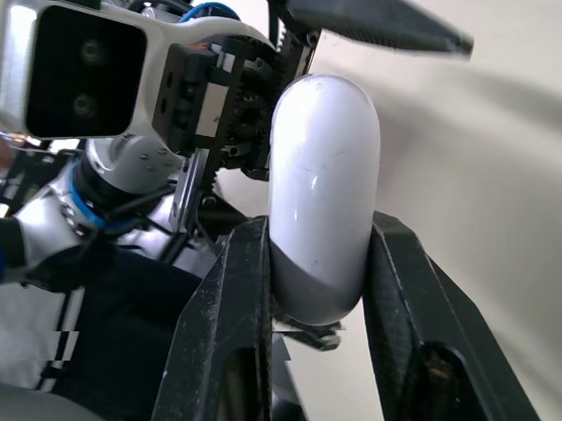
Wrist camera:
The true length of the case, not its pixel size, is 5.0 cm.
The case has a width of 2.1 cm.
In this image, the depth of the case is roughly 7.3 cm.
